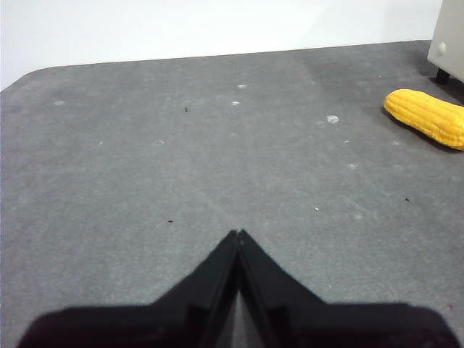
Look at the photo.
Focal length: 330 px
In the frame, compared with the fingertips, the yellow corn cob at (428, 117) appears higher.
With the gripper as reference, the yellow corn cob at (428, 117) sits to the right.
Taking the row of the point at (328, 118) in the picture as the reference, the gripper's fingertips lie below it.
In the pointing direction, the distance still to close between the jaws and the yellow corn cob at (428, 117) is 0.268 metres.
